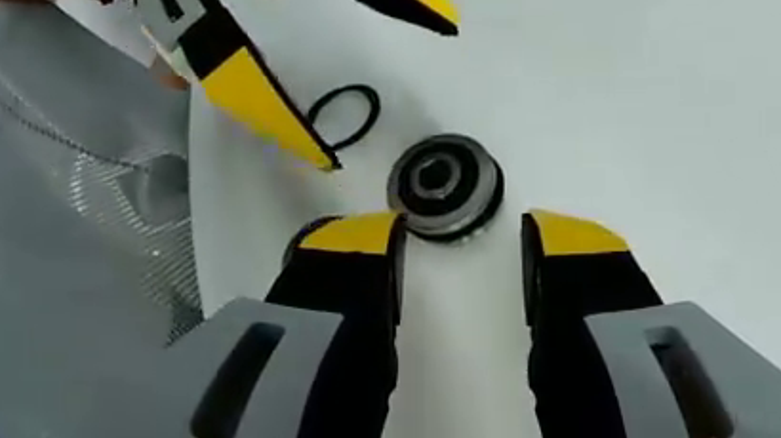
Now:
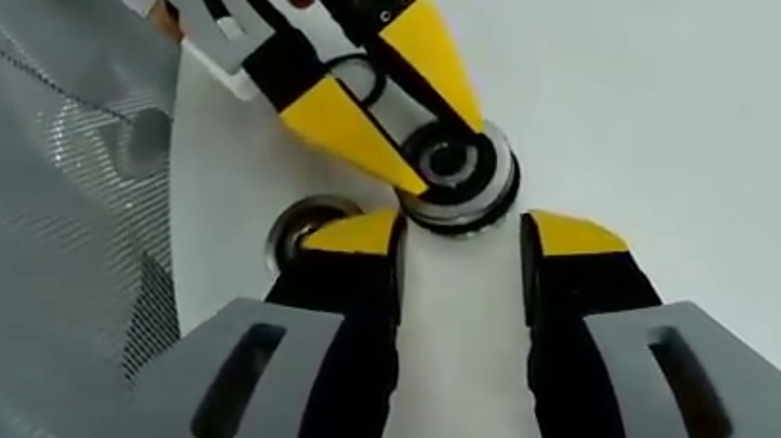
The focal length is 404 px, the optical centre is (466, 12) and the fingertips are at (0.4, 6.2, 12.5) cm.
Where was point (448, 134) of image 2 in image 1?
[437, 149]
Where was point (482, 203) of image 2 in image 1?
[469, 210]
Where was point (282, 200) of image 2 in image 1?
[294, 224]
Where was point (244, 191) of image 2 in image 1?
[259, 219]
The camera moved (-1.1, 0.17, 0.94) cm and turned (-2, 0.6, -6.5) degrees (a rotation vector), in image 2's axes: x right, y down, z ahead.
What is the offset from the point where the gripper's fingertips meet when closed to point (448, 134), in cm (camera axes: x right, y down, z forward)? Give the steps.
Match in image 1: (437, 149)
Lens distortion: small
With the camera's turn undone = (437, 149) rotated by (2, -0.6, 6.5) degrees = (419, 129)
Parallax in x = 419 − 448 = -29 px
Pixels from centre = 419 − 466 = -47 px
Depth = (focal length × move right − pixels from centre × move ahead) ÷ parallax = (404 × (-1.1) − (-47) × 0.94) ÷ (-29) = (-444.4 − (-44.18)) ÷ (-29) = -400.22 ÷ (-29) = 13.8 cm
Right of the camera = (x − centre x) × depth ÷ focal length = (448 − 466) × 13.8 ÷ 404 = -0.6 cm
Down from the camera = (y − centre y) × depth ÷ focal length = (134 − 12) × 13.8 ÷ 404 = 4.2 cm
From the fingertips = (right, down, depth) − fingertips = (-0.6, 4.2, 13.8) − (0.4, 6.2, 12.5) = (-1.0, -2.0, 1.3) cm
Between the fingers? no
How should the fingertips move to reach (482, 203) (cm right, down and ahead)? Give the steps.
Match in image 1: (469, 210)
Lens distortion: significant, but it mostly cancels in the depth
With the camera's turn undone = (469, 210) rotated by (2, -0.6, 6.5) degrees = (443, 192)
Parallax in x = 443 − 482 = -39 px
Pixels from centre = 443 − 466 = -23 px
Depth = (focal length × move right − pixels from centre × move ahead) ÷ parallax = (404 × (-1.1) − (-23) × 0.94) ÷ (-39) = (-444.4 − (-21.62)) ÷ (-39) = -422.78 ÷ (-39) = 10.8 cm
Right of the camera ≈ 0.5 cm
Down from the camera ≈ 5.6 cm
From the fingertips = (right, down, depth) − fingertips = (0.5, 5.6, 10.8) − (0.4, 6.2, 12.5) = (0.1, -0.6, -1.7) cm
Between the fingers? yes
